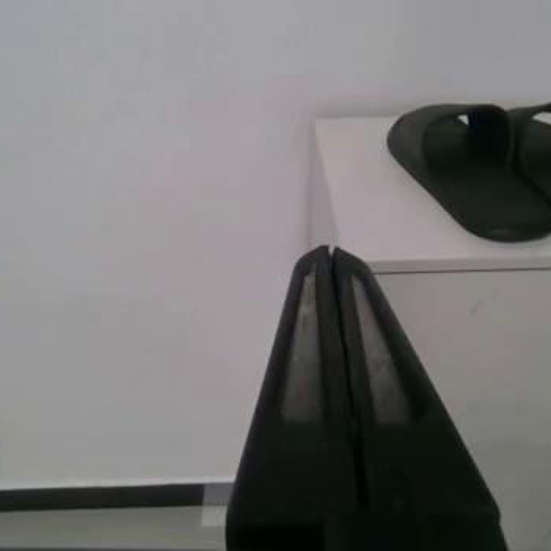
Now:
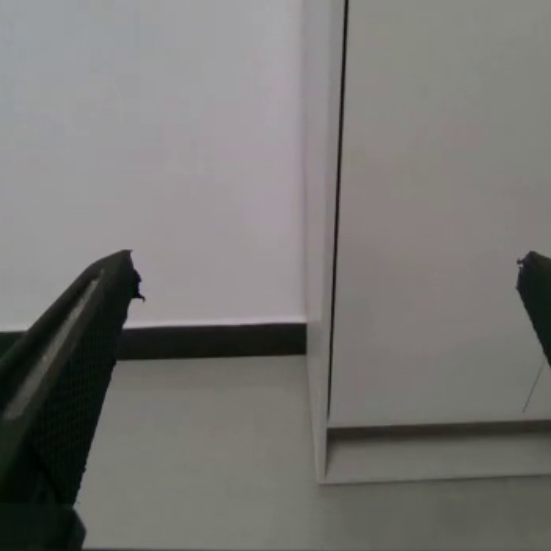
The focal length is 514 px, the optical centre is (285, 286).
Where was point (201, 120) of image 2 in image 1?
[215, 344]
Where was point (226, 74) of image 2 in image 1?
[239, 314]
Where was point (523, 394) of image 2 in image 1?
out of view
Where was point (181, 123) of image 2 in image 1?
[196, 346]
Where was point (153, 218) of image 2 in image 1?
[167, 410]
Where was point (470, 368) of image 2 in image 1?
out of view
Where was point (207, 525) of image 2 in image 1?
out of view
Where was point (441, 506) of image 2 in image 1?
out of view
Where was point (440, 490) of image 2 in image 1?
out of view
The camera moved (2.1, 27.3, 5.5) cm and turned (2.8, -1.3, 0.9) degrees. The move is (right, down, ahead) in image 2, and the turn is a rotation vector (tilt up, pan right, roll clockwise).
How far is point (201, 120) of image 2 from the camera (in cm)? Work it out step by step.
Match in image 1: (215, 344)
Lens distortion: small
With the camera's turn undone = (215, 344) rotated by (-2.8, 1.3, -0.9) degrees = (228, 370)
Parallax in y = 370 - 120 = 250 px
Pixels from centre = 370 - 286 = 84 px
Depth = (focal length * move down - pixels from centre * move ahead) / parallax = (514 * 27.3 - 84 * 5.5) / 250 = (14032.2 - 462) / 250 = 13570.2 / 250 = 54.3 cm
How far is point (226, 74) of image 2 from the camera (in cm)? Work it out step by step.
Match in image 1: (239, 314)
Lens distortion: small
With the camera's turn undone = (239, 314) rotated by (-2.8, 1.3, -0.9) degrees = (251, 340)
Parallax in y = 340 - 74 = 266 px
Pixels from centre = 340 - 286 = 54 px
Depth = (focal length * move down - pixels from centre * move ahead) / parallax = (514 * 27.3 - 54 * 5.5) / 266 = (14032.2 - 297) / 266 = 13735.2 / 266 = 51.6 cm
